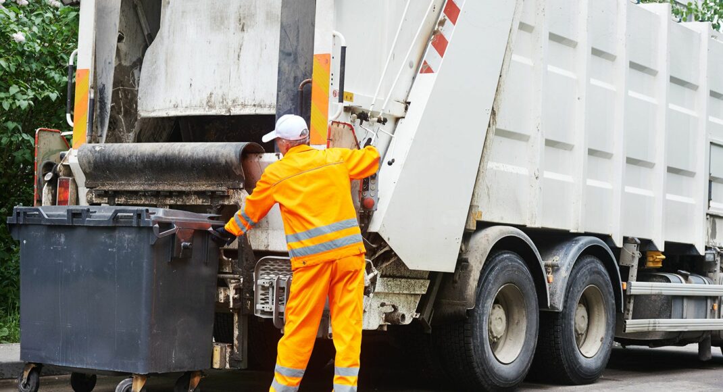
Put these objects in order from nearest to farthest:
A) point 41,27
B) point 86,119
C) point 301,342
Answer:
point 301,342
point 86,119
point 41,27

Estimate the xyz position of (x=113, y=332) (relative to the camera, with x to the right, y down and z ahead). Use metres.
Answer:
(-1.14, 0.63, 8.26)

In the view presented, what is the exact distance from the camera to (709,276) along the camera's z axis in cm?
1477

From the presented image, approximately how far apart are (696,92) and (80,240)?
706cm

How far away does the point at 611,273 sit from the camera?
1253 centimetres

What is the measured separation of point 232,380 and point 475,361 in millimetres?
2332

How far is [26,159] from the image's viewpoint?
1342 centimetres

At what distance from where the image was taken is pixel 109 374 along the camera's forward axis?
8.41 metres

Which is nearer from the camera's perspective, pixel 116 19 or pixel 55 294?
pixel 55 294

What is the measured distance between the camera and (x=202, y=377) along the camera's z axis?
8.87 metres

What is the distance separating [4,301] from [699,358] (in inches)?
229

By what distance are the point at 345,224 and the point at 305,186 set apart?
0.84ft

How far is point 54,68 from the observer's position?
43.4 ft

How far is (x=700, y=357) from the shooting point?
15.1 m

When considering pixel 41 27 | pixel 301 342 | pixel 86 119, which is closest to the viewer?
pixel 301 342

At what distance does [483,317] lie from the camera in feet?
33.8

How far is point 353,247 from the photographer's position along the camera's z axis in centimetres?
833

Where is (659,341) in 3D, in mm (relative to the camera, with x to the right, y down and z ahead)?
(2348, 1149, 14141)

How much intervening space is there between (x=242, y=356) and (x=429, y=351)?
2234 mm

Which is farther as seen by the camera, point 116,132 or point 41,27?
point 41,27

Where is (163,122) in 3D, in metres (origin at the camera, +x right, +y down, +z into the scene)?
(-1.17, -0.43, 10.57)

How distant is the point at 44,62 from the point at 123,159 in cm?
414

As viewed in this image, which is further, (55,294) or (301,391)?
(301,391)
